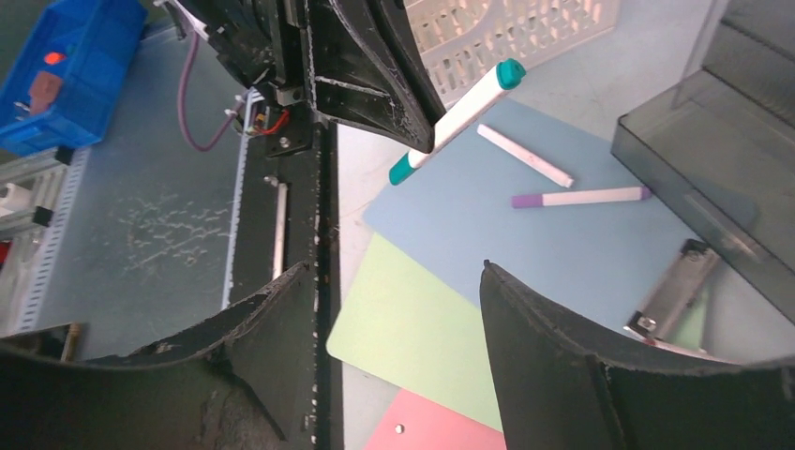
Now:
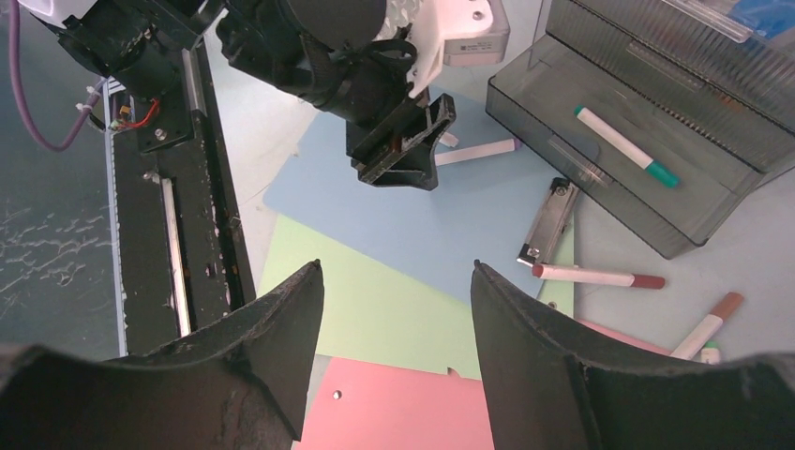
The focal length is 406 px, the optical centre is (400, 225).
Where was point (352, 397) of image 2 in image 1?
[413, 434]
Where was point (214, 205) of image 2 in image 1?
[318, 214]
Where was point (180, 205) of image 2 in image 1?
[290, 210]
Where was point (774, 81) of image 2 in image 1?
out of view
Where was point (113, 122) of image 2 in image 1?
[250, 127]
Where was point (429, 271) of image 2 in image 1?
hidden
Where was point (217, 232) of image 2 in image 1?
[316, 239]
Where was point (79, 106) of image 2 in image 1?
[227, 111]
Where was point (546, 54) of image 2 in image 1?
[698, 93]
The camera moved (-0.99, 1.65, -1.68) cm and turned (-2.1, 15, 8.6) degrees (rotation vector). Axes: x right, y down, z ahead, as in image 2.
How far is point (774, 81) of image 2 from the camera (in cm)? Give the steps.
Match in image 1: out of view, so can't triangulate
Depth by eye: about 27.7 cm
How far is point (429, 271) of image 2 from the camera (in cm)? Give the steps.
Match in image 1: hidden, so can't triangulate
Depth by eye: about 39.8 cm
